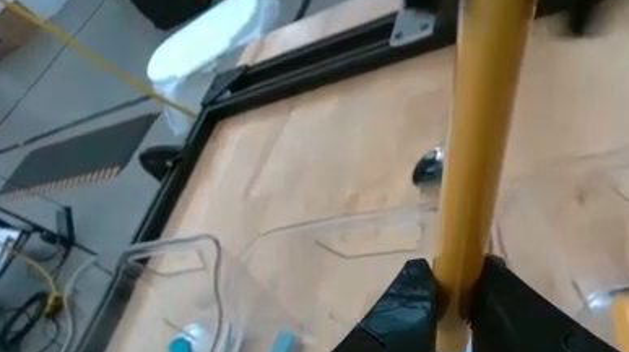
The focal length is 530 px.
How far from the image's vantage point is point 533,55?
463mm

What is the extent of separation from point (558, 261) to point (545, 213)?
4.2 centimetres

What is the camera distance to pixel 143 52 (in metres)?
3.946

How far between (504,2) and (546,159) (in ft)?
1.169

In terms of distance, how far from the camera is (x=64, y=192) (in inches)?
134.45

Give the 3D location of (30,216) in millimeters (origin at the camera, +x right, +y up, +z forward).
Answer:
(-1692, -251, 3440)

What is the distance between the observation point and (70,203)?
10.651ft

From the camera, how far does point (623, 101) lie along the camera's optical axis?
373 millimetres

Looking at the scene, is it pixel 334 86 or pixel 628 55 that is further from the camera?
pixel 334 86

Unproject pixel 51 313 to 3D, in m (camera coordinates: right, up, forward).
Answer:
(-1.221, -0.654, 2.644)

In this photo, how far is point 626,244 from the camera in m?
0.303

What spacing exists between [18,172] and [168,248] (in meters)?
3.945

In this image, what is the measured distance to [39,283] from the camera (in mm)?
2865

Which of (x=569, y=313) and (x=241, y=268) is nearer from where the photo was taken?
(x=569, y=313)

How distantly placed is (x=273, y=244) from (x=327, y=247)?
0.068m

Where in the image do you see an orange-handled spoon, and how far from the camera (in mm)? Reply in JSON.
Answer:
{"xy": [485, 96], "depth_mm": 69}

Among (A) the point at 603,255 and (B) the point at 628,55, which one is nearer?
(A) the point at 603,255

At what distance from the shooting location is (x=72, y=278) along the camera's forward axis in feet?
8.760
